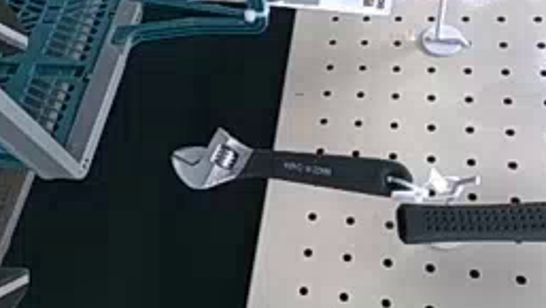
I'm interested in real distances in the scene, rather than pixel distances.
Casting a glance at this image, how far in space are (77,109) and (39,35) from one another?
0.297ft

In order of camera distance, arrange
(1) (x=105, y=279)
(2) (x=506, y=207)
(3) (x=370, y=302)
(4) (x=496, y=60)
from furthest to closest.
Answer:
(4) (x=496, y=60) > (1) (x=105, y=279) > (3) (x=370, y=302) > (2) (x=506, y=207)

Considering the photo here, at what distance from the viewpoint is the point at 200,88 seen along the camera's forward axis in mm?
462

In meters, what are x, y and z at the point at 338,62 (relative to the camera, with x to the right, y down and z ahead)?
(0.060, -0.085, 0.437)

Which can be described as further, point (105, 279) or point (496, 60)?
point (496, 60)

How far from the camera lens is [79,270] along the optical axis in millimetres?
383

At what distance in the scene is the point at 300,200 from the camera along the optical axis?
378 mm

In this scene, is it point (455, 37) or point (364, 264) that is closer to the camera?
point (364, 264)

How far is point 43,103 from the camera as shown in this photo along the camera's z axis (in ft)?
1.102

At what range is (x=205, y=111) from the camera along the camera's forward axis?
1.469 ft

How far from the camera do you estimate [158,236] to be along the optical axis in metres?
0.390

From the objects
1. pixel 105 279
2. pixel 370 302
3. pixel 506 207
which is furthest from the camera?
pixel 105 279

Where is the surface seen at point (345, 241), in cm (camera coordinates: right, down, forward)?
(5.4, 6.7, 36.1)

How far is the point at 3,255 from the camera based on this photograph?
1.301 feet

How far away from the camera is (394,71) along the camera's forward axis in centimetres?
42.6

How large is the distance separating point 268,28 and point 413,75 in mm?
157

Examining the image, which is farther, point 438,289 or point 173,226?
point 173,226

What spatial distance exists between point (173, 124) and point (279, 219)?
0.491ft

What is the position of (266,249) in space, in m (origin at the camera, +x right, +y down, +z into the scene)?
(-0.006, 0.075, 0.363)

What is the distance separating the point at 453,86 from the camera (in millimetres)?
412

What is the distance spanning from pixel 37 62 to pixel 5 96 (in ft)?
0.475

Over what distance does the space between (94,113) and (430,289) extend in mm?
272

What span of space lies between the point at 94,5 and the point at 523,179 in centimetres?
37.2
